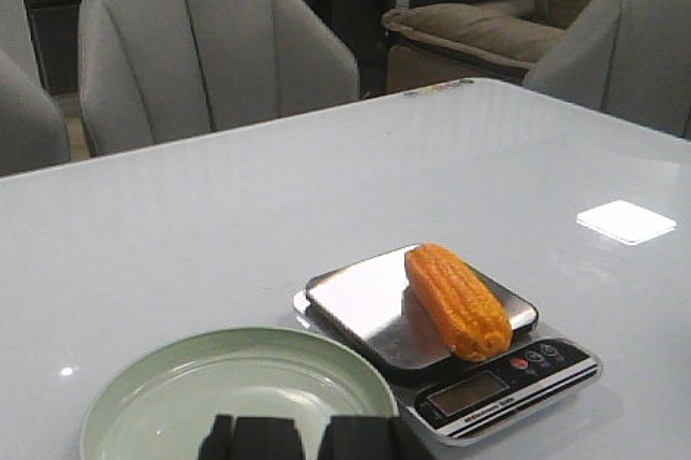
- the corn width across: 4 cm
